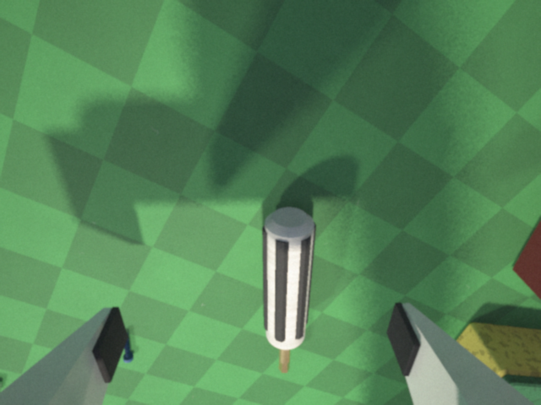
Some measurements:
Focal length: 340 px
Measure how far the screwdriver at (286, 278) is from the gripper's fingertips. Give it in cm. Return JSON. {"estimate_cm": 2.2}
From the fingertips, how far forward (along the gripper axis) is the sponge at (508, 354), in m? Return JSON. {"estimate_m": 0.020}
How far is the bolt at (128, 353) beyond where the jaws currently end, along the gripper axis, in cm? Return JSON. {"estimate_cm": 3.4}
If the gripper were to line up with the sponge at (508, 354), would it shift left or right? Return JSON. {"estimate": "right"}
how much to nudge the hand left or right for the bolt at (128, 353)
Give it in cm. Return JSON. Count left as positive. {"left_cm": 7.6}
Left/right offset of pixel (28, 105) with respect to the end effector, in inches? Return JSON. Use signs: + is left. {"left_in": 3.2}
